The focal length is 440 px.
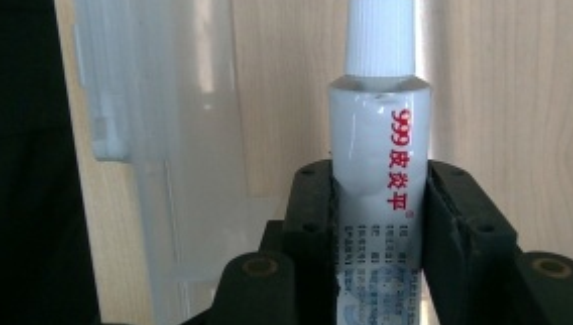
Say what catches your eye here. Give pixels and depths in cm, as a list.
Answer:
- white squeeze tube (380, 190): 9.2 cm

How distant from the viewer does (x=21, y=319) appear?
10.09 inches

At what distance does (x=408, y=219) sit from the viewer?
93mm

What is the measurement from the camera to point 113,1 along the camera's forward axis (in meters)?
0.11

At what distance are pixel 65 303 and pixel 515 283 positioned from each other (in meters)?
0.26

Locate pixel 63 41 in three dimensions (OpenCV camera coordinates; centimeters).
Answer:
(-9.5, -5.2, 20.2)

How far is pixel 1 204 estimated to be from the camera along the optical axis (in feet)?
0.76

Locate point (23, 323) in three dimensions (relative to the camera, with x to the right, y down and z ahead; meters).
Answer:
(-0.143, 0.089, 0.257)

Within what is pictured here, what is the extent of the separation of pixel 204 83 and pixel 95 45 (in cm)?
9.9

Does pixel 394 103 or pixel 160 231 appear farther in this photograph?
pixel 160 231

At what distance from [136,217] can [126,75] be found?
121 mm

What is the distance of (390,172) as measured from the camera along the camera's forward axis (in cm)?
9.1

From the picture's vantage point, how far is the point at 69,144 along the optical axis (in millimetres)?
238

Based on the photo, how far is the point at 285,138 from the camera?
204mm

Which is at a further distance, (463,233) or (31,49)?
(31,49)

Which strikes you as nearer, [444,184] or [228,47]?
[444,184]

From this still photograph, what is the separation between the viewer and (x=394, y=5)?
0.09 m

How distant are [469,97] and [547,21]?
0.165ft
